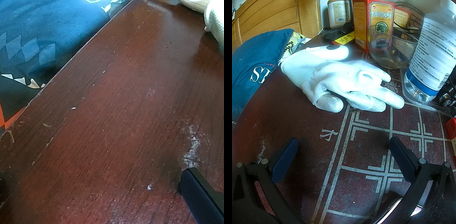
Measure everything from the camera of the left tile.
camera to the spot at [28, 190] longer than camera to the spot at [70, 82]? Reply YES or NO.
Answer: NO
What is the distance between the camera and the spot at [37, 134] (centimeters)?
Answer: 7.5cm.
I want to know how far the table located at [109, 120] is from the camera. I need it in centimeters.
Answer: The depth is 8.1cm.
I want to know how far the spot at [60, 168] is from the camera. I need it in centimeters.
Answer: Close to 6.9cm.
Let me check the distance from the table located at [109, 120] to the spot at [37, 134]. I need it in centimeters.
Answer: My estimate is 2.7cm.
What depth does the camera see the spot at [17, 122] at (centimeters)?
Answer: The camera is 7.7cm from the spot at [17, 122].
